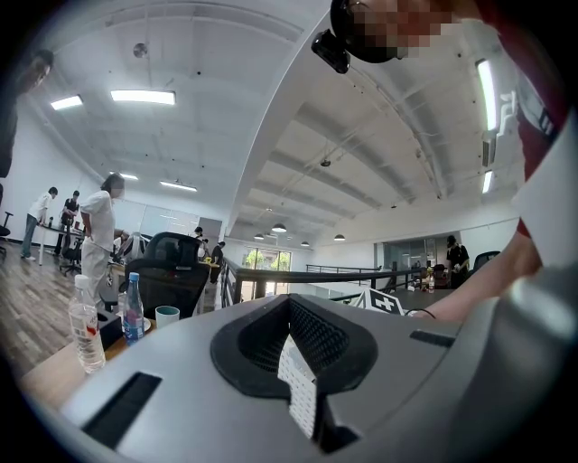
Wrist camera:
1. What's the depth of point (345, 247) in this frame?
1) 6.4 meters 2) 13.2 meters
1
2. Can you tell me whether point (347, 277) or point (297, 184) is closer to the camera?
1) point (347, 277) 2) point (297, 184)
1
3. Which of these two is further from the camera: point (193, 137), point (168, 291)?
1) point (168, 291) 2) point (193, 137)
2
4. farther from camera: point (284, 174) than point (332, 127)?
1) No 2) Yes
2
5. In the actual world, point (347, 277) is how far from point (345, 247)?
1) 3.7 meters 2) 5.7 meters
2
